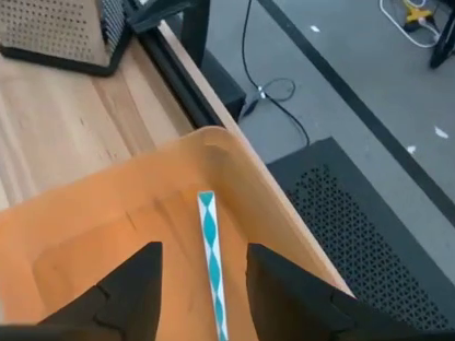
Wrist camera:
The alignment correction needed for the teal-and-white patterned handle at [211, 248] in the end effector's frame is 2 cm to the right and 8 cm down.
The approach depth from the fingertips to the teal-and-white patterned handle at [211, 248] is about 15 cm.
